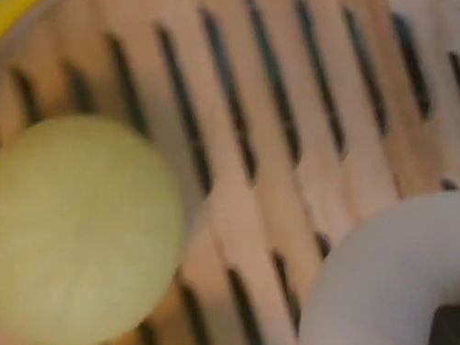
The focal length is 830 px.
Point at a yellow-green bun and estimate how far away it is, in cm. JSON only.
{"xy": [72, 228], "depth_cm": 19.1}
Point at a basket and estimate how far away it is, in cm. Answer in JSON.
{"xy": [350, 62], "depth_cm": 24.0}
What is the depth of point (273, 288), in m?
0.23
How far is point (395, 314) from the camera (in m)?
0.12
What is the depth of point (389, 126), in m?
0.25
